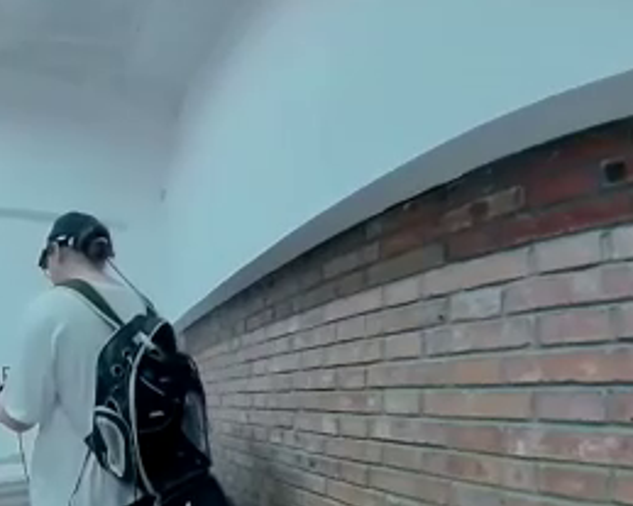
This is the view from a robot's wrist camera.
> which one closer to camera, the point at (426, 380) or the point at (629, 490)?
Of the point at (426, 380) and the point at (629, 490), the one in front from the camera's view is the point at (629, 490).
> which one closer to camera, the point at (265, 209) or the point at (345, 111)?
Of the point at (265, 209) and the point at (345, 111), the one in front from the camera's view is the point at (345, 111).
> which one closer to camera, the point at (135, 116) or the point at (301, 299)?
Of the point at (135, 116) and the point at (301, 299), the one in front from the camera's view is the point at (301, 299).
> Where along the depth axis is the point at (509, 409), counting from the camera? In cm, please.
The distance between the lens and the point at (509, 409) is 48.1 centimeters.
